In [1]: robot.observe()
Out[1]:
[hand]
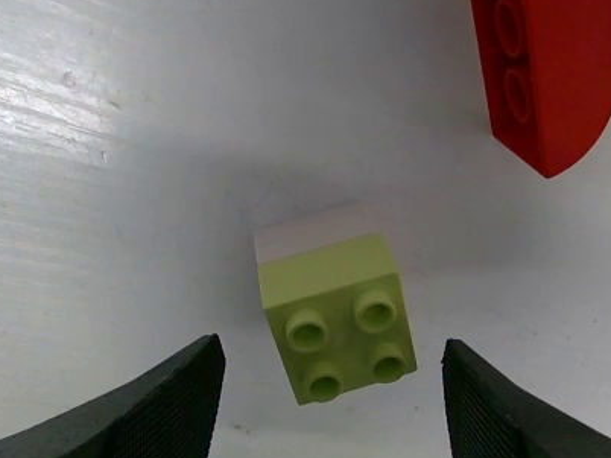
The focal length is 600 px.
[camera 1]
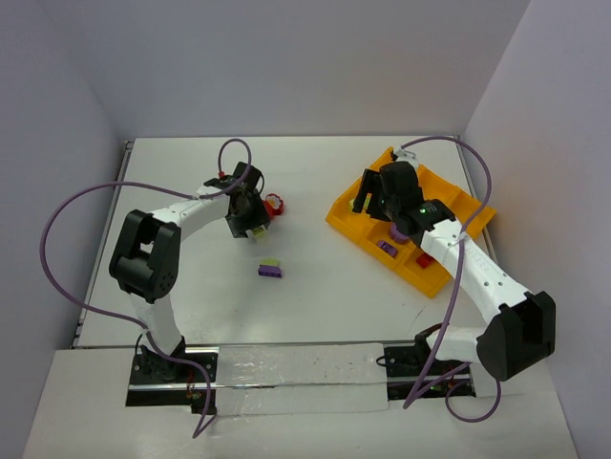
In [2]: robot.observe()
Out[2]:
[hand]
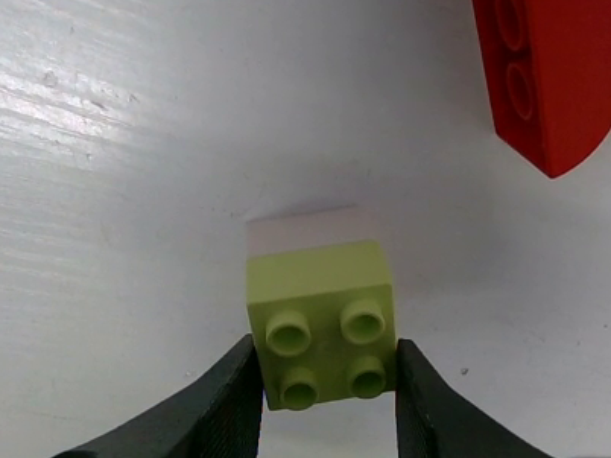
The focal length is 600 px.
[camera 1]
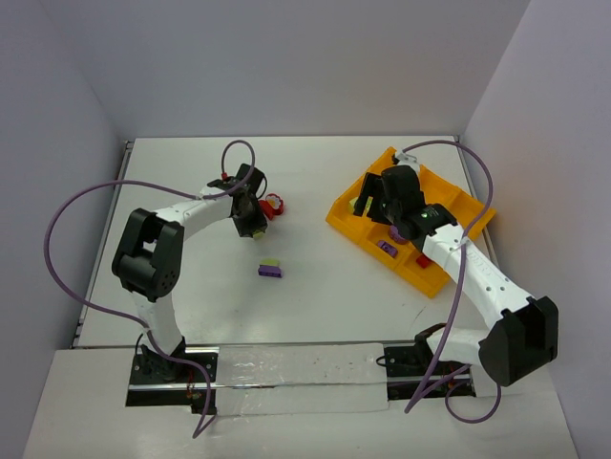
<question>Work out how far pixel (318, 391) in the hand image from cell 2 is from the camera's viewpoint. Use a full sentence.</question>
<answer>Pixel (318, 391) in the hand image from cell 2 is at a depth of 5.1 inches.</answer>
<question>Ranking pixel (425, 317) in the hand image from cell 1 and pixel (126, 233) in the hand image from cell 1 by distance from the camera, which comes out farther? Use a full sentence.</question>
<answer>Looking at pixel (425, 317) in the hand image from cell 1 and pixel (126, 233) in the hand image from cell 1, the one further back is pixel (425, 317) in the hand image from cell 1.</answer>
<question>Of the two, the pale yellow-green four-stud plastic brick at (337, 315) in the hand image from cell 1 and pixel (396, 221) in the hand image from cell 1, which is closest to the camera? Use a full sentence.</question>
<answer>Between pixel (396, 221) in the hand image from cell 1 and the pale yellow-green four-stud plastic brick at (337, 315) in the hand image from cell 1, the nearer to the camera turns out to be the pale yellow-green four-stud plastic brick at (337, 315) in the hand image from cell 1.</answer>
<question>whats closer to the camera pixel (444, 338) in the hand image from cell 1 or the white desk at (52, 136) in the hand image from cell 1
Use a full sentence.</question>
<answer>Comparing how far pixel (444, 338) in the hand image from cell 1 and the white desk at (52, 136) in the hand image from cell 1 are from the camera, the nearer is the white desk at (52, 136) in the hand image from cell 1.</answer>
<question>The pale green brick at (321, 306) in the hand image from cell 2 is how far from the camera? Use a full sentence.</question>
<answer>The pale green brick at (321, 306) in the hand image from cell 2 lies at roughly 4.8 inches from the camera.</answer>
